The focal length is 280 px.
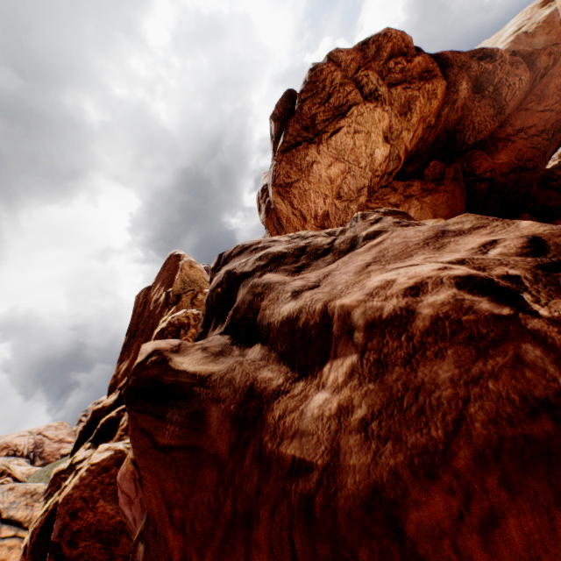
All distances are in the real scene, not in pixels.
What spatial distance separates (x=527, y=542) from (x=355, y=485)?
1.72 metres

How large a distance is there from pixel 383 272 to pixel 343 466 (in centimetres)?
338

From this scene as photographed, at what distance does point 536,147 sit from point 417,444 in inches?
1660

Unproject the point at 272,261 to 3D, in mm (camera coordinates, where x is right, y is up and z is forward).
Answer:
(-299, 677, 10078)

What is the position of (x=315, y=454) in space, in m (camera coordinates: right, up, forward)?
(0.52, -2.63, 4.24)

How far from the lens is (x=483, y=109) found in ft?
94.0

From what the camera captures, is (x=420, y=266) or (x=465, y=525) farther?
(x=420, y=266)

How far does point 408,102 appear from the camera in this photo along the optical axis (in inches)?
1053

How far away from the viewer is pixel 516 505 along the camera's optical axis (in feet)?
9.30

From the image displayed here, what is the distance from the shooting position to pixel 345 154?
89.1ft

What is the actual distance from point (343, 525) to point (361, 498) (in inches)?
17.8

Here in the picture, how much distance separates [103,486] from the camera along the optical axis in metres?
13.3

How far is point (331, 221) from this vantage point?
30.2 meters

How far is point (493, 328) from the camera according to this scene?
352cm

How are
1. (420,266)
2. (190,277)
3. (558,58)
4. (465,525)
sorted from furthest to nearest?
(558,58) → (190,277) → (420,266) → (465,525)

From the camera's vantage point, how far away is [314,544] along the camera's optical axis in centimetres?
395

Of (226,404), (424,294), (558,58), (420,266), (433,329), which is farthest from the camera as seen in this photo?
(558,58)

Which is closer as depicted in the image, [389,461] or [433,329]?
[389,461]

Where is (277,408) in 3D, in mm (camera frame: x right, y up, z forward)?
(-57, -2377, 5191)

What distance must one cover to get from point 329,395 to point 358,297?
5.86ft

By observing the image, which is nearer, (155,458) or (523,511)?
(523,511)

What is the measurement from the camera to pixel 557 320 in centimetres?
323

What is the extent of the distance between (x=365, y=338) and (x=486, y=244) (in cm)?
310
